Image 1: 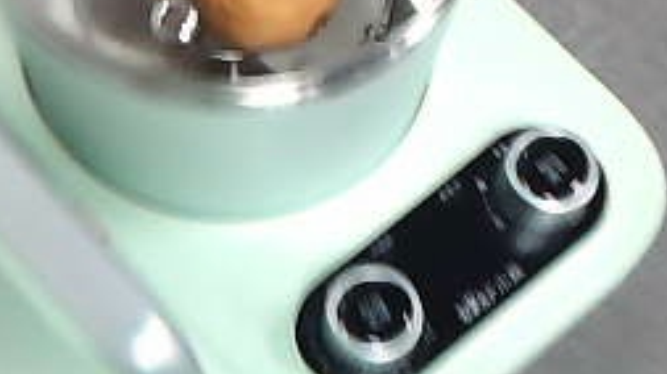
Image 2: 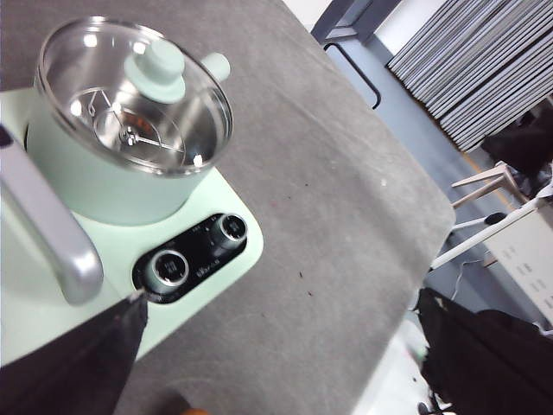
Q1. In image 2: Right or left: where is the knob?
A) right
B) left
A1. B

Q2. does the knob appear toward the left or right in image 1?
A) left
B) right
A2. B

